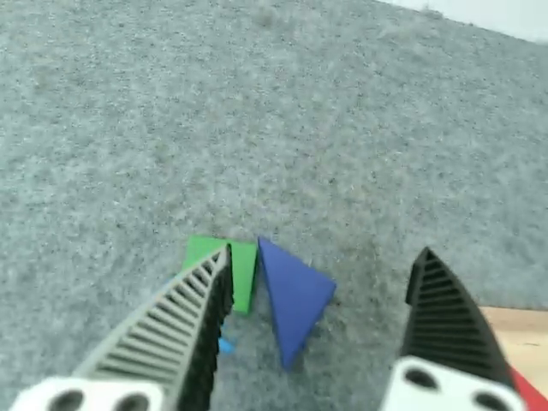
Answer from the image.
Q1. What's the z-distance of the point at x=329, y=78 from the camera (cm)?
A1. 29.9 centimeters.

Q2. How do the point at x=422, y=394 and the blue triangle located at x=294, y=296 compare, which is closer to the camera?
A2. The point at x=422, y=394.

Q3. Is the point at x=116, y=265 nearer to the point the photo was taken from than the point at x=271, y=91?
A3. Yes.

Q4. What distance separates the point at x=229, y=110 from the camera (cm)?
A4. 26.2 centimeters.

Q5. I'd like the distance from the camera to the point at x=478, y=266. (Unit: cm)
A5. 23.1 centimeters.

